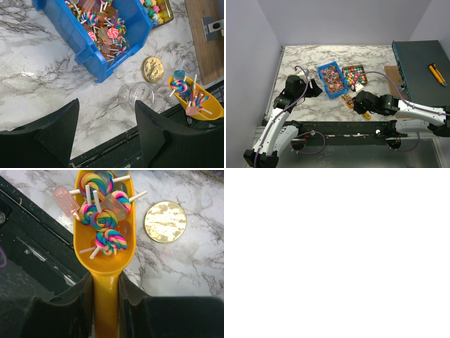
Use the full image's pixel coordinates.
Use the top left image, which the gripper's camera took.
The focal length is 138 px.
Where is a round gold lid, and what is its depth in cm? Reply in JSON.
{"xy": [153, 69], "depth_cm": 42.3}
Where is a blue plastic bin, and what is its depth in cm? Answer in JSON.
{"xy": [87, 52], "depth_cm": 23.9}
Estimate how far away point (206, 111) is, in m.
0.264
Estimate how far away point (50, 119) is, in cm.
9.0
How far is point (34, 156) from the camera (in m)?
0.064
